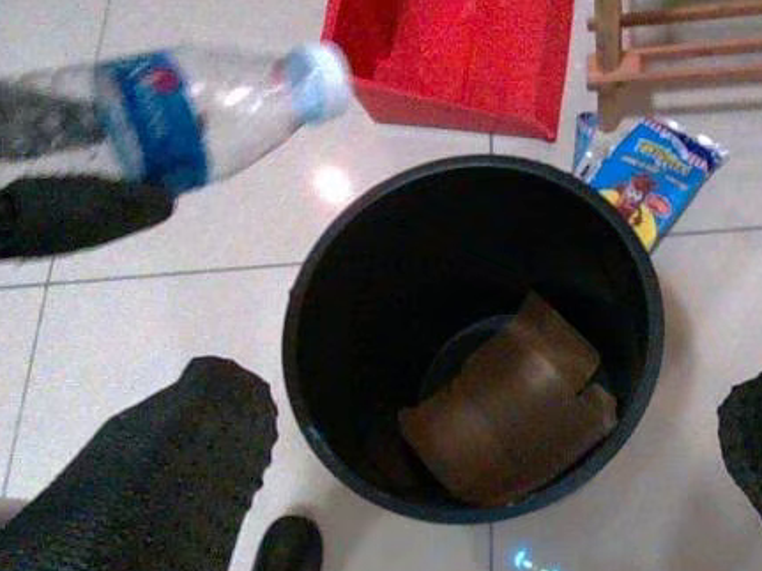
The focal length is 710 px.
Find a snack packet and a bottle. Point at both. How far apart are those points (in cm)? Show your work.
Snack packet: pixel (647, 167), depth ≈ 72.0 cm
Bottle: pixel (175, 119), depth ≈ 27.6 cm
Difference in the image plane ≈ 31.4 cm
Depth difference = 72.0 - 27.6 = 44.4 cm
Straight-line distance = √(difference in the image plane² + depth difference²) = √(31.4² + 44.4²) = 54.4 cm
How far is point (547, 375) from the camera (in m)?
0.699
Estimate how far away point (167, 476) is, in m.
0.075
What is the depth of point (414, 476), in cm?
62.9
